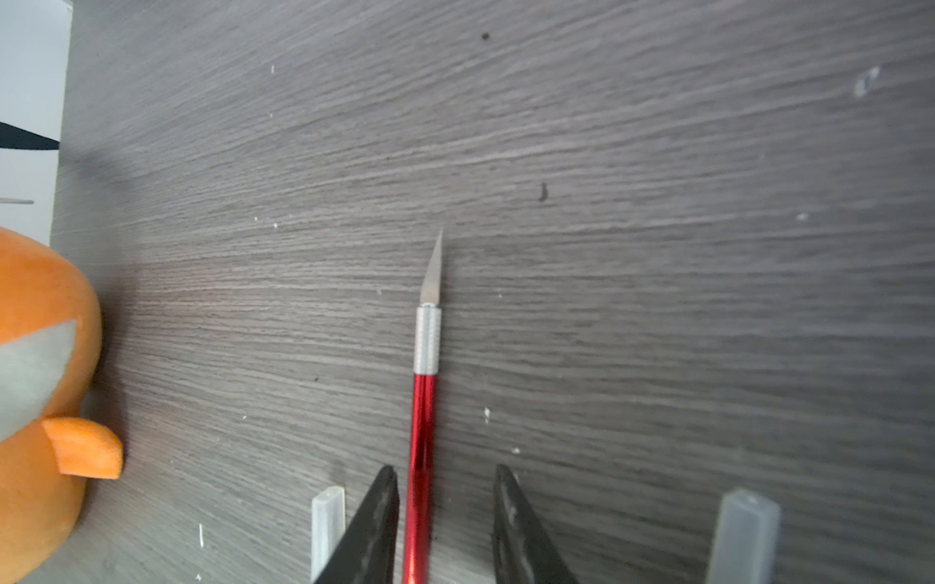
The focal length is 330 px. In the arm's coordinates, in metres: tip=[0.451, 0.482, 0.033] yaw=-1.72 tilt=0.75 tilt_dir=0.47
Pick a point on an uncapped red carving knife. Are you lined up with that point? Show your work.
Uncapped red carving knife: pixel (424, 414)
Where the gripper would land if it went straight down: (463, 472)
Gap right in the picture ≈ -0.010 m
Gap up in the picture ≈ 0.017 m
Picture right, in the arm's axes = (cos(yaw), sin(yaw)) = (cos(-1.72), sin(-1.72)) = (-0.149, -0.989)
Picture up, in the arm's axes = (-sin(yaw), cos(yaw)) = (0.989, -0.149)
Move = gap right · picture right + gap up · picture up = -0.010 · (-0.149, -0.989) + 0.017 · (0.989, -0.149) = (0.018, 0.007) m
Goal = tip + move = (0.451, 0.482) + (0.018, 0.007) = (0.469, 0.489) m
Distance to move = √(0.018² + 0.007²) = 0.019 m
Lined up (within 0.02 m)? 0.019 < 0.02, so yes
